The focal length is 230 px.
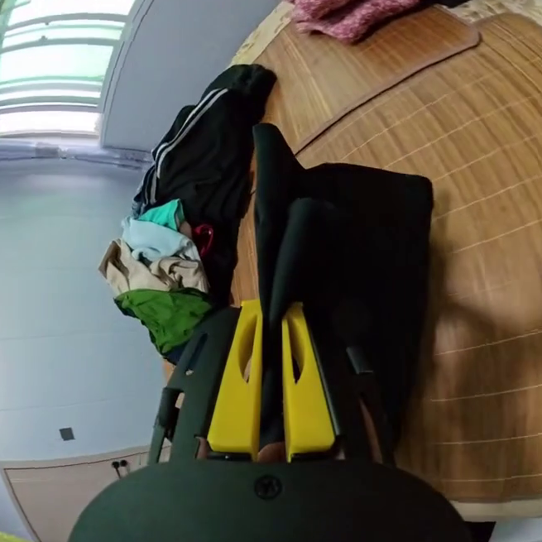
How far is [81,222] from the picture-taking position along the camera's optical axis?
5.488ft

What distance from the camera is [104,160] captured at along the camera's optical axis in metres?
1.827

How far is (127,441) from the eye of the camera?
1310 mm

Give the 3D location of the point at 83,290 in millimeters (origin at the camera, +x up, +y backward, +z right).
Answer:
(-95, -1540, -1554)

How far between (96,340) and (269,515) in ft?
6.842

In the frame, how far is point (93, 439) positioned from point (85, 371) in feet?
1.844

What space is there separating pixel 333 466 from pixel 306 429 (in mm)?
16

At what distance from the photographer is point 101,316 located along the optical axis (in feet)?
5.176

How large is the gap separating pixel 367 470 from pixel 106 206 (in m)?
2.498

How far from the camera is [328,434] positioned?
2.13 inches

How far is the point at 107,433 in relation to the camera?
1.249 m

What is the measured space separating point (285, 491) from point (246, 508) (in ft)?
0.033

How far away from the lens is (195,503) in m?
0.032

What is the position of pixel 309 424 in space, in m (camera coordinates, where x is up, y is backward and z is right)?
(-0.045, -0.057, 0.011)

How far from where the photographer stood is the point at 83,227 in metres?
1.672

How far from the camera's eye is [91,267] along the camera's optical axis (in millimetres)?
1634

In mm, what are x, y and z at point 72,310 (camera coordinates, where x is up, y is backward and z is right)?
(-244, -1442, -1612)

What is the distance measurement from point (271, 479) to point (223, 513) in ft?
0.046
